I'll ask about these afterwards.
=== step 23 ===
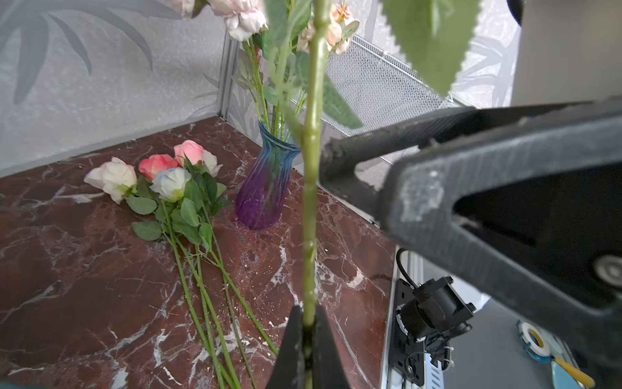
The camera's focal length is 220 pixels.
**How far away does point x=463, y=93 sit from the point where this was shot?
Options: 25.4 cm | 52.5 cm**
52.5 cm

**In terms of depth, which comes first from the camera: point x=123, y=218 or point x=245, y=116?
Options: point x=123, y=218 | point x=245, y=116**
point x=123, y=218

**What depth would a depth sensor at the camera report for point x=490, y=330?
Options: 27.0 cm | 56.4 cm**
56.4 cm

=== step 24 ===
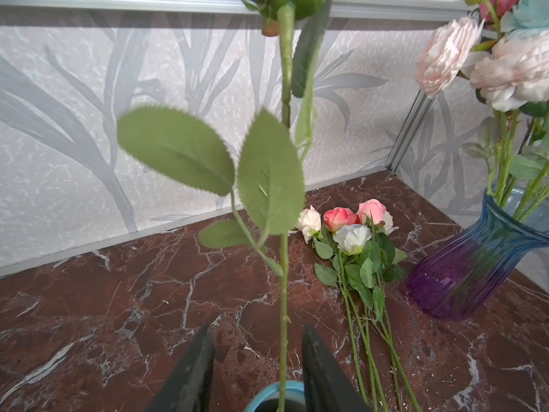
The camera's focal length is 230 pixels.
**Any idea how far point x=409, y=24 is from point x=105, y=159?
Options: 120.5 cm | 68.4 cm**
68.4 cm

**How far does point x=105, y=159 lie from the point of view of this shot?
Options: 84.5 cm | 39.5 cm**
39.5 cm

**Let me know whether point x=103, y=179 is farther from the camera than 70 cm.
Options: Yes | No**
No

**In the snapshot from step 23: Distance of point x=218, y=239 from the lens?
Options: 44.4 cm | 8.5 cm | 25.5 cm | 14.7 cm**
44.4 cm

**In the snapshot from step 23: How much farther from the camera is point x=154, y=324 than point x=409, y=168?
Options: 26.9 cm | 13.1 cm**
26.9 cm

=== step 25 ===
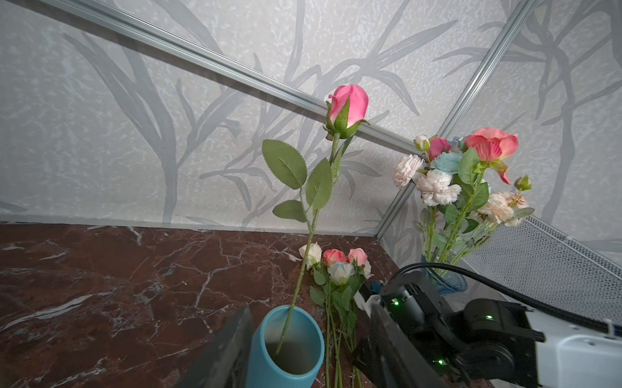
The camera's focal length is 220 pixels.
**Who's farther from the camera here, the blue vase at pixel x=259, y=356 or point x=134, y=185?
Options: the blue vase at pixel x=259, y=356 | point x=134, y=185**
point x=134, y=185

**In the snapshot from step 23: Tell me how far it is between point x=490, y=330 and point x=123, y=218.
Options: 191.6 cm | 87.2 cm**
87.2 cm

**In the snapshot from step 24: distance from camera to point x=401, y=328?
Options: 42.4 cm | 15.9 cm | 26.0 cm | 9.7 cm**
42.4 cm

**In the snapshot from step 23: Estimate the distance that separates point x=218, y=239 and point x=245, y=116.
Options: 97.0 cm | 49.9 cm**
49.9 cm

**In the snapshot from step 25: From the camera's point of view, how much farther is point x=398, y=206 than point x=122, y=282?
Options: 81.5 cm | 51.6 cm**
51.6 cm

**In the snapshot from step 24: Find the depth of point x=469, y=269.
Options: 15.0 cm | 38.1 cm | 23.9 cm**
38.1 cm

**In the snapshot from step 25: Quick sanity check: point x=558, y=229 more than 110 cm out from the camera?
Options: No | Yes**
No

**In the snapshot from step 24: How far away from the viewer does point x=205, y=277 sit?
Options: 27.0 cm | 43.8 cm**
43.8 cm

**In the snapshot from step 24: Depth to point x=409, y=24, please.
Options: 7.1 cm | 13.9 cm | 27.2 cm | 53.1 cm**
53.1 cm

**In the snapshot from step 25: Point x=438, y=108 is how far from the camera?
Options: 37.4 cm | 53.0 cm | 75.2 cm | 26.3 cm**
75.2 cm

